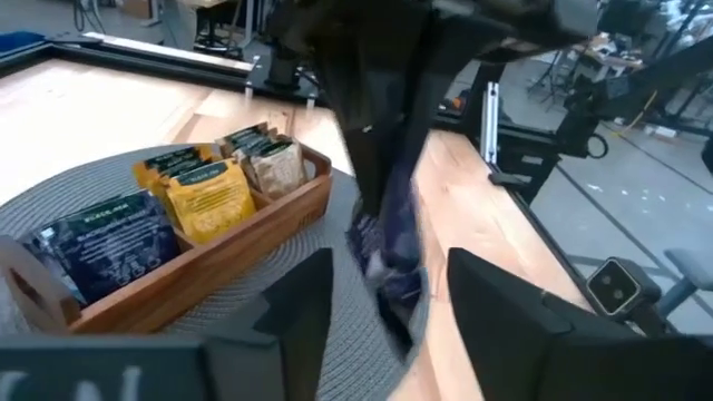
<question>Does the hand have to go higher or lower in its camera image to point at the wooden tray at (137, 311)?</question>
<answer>down</answer>
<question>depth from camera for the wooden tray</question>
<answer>roughly 216 mm</answer>
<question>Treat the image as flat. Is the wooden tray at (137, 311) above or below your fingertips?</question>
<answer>below</answer>
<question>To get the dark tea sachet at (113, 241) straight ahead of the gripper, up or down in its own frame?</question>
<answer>down</answer>
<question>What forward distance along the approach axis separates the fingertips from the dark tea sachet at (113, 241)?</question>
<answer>roughly 102 mm</answer>
